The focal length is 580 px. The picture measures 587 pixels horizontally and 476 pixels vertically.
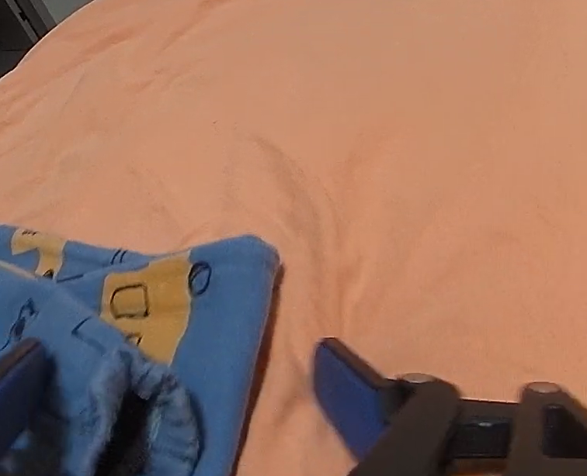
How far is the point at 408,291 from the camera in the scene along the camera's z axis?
0.179m

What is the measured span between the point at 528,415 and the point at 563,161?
0.437ft

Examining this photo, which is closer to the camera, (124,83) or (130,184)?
(130,184)

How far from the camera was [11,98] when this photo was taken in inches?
17.93

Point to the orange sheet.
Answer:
(445, 106)

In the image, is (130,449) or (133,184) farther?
(133,184)

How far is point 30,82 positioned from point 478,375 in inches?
17.92

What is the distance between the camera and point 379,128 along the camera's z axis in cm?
24.2

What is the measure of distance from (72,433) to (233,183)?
0.460 feet

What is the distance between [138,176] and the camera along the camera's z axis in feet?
0.928

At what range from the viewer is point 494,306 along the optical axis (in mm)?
166

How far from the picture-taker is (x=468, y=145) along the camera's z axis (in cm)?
21.6

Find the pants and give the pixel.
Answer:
(49, 323)

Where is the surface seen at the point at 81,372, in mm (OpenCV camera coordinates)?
(-55, 36, 144)

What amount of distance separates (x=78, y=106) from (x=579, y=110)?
316mm

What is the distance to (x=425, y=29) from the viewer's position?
288 millimetres

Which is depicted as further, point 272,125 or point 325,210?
point 272,125

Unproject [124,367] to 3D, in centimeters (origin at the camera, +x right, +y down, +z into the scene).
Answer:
(-4.4, 3.4, 14.5)

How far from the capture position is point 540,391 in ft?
0.322
